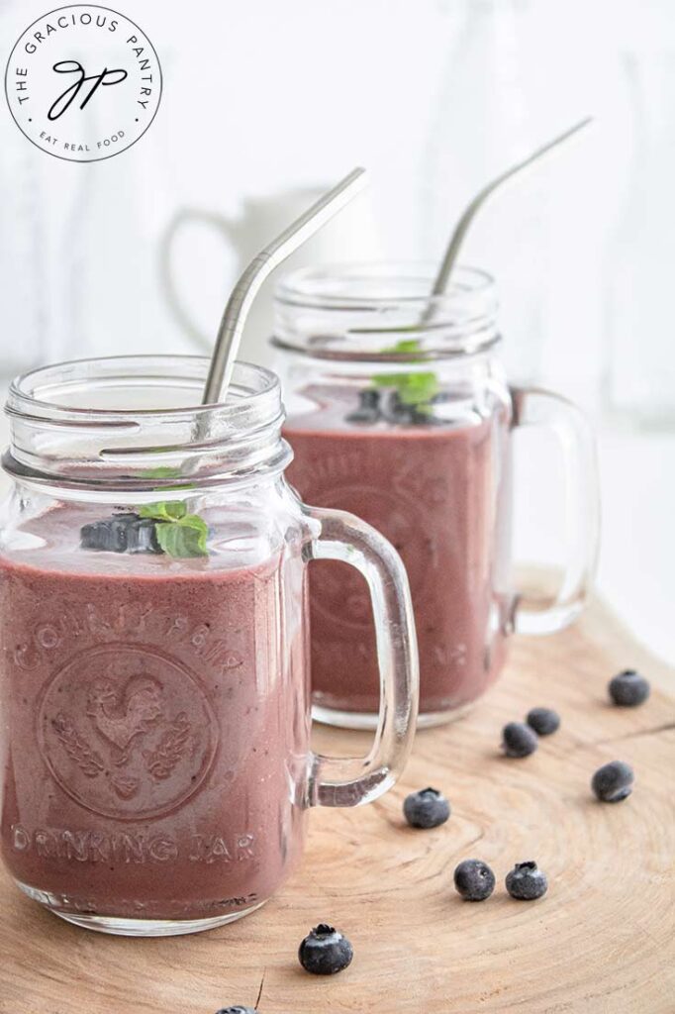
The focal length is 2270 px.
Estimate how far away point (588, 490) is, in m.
0.703
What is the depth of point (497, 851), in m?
0.607
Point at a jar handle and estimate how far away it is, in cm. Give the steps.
Position in the image: (389, 658)
Edges: (369, 525), (373, 799)
Size in pixels = √((373 − 369)² + (799 − 525)²) = 274 px
True size ≈ 7.0 cm
Depth = focal length × true size / size in pixels = 2270 × 7.0 / 274 = 58.0 cm
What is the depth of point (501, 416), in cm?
67.7
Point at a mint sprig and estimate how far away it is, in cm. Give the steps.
Position in the image: (177, 529)
Edges: (143, 504), (208, 554)
Size in pixels = √((208 − 143)² + (554 − 504)²) = 82 px
True size ≈ 2.0 cm
Depth = focal length × true size / size in pixels = 2270 × 2.0 / 82 = 55.4 cm
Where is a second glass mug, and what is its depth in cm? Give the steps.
Position in the image: (420, 474)
Edges: (379, 263), (460, 710)
Size in pixels = √((460 − 379)² + (710 − 263)²) = 454 px
True size ≈ 13.3 cm
Depth = focal length × true size / size in pixels = 2270 × 13.3 / 454 = 66.5 cm
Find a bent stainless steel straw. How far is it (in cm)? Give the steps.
Position in the image: (258, 277)
Edges: (202, 403), (357, 167)
Size in pixels = √((357 − 202)² + (403 − 167)²) = 282 px
True size ≈ 7.0 cm
Depth = focal length × true size / size in pixels = 2270 × 7.0 / 282 = 56.3 cm
